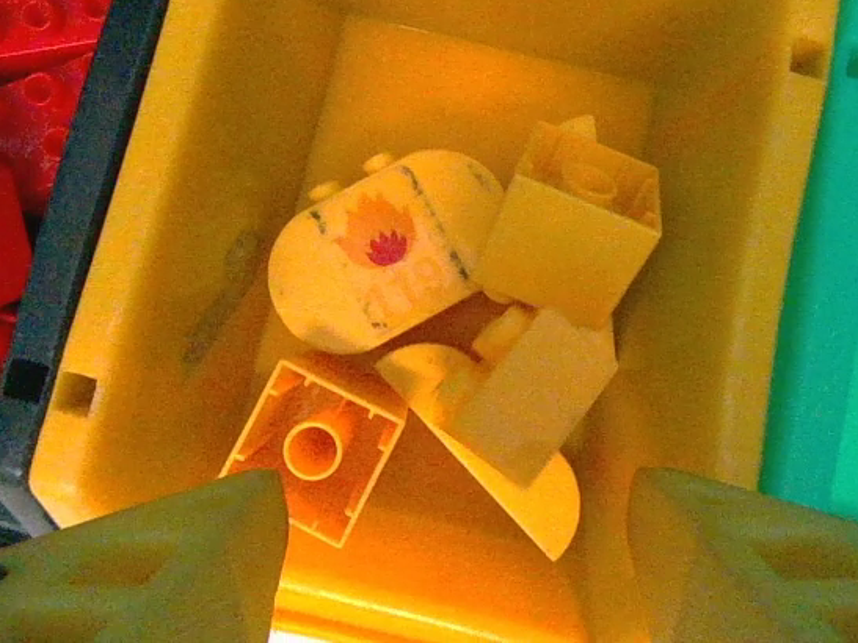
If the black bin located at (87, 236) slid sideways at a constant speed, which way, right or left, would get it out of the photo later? right
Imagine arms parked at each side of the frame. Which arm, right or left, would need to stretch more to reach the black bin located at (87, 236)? right
